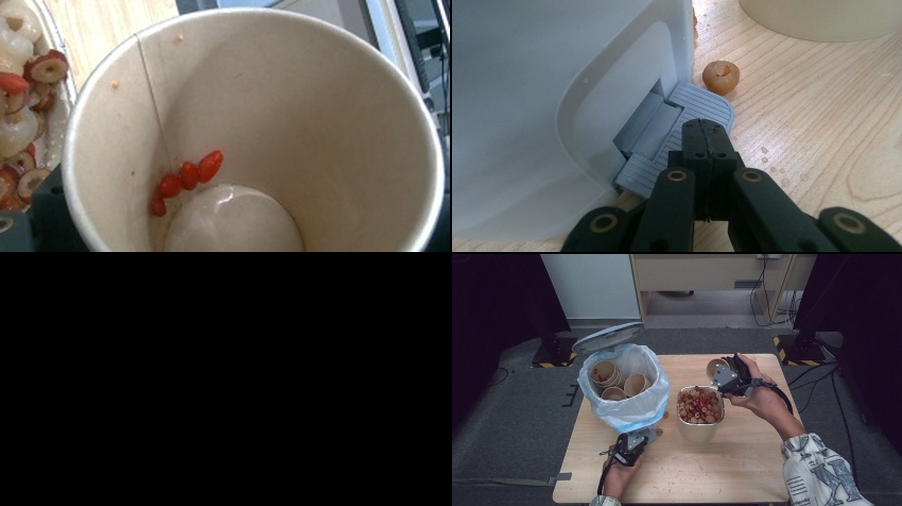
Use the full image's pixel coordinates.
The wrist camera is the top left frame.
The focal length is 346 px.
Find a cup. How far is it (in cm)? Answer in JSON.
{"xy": [311, 112], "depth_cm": 10.5}
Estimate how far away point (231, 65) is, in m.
0.105
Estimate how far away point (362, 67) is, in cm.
8.6
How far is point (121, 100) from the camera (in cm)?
8.8
